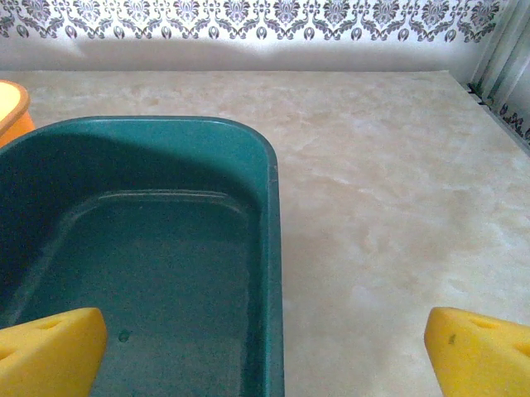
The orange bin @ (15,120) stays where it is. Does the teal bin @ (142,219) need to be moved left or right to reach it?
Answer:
Left.
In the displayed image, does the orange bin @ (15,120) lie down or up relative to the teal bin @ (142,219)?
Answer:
Up.
